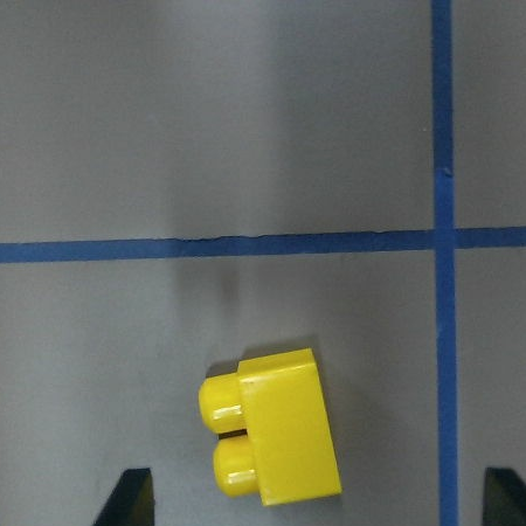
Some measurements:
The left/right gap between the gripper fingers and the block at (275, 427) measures 0.6 inches to the left.
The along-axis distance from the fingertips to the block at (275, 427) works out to 3.3 inches.
